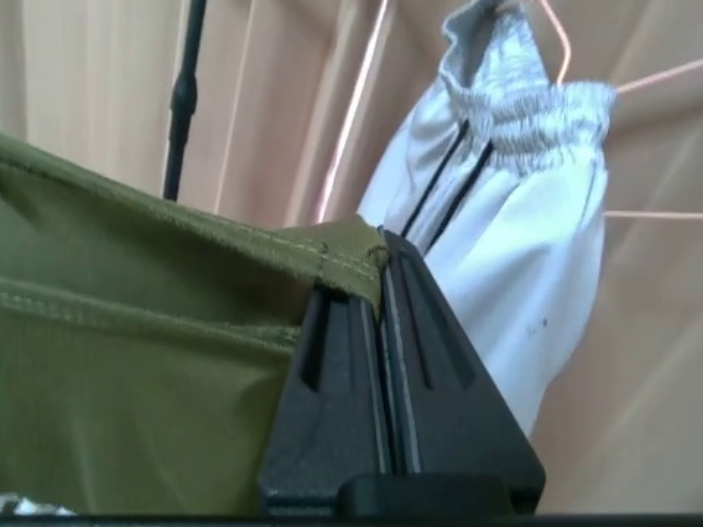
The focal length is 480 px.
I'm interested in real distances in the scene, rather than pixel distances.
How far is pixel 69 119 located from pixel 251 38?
0.595 metres

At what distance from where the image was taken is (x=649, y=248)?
0.480 m

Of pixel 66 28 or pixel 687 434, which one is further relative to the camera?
pixel 66 28

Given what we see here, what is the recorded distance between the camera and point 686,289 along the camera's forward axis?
0.472 meters

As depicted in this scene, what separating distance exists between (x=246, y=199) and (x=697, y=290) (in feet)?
1.947

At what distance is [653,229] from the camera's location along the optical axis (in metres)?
0.474

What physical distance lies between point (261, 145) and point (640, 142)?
47.5 centimetres

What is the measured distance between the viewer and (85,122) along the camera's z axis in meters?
0.967

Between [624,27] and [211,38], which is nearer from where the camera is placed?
[624,27]

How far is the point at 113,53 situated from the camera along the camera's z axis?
2.637 ft

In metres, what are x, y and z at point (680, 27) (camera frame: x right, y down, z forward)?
(0.287, -0.207, 0.419)

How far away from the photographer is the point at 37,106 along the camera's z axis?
3.352 feet

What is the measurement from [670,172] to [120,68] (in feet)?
2.738

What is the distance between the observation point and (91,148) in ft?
3.189

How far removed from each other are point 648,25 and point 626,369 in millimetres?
345

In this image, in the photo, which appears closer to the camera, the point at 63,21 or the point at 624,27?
the point at 624,27

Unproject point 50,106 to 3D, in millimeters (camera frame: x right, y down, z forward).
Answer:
(-655, -343, 995)

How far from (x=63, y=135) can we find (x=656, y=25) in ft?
3.557

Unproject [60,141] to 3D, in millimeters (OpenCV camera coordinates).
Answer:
(-651, -274, 1026)

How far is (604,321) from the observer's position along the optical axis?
0.525 metres

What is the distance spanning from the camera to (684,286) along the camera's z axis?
1.552 feet
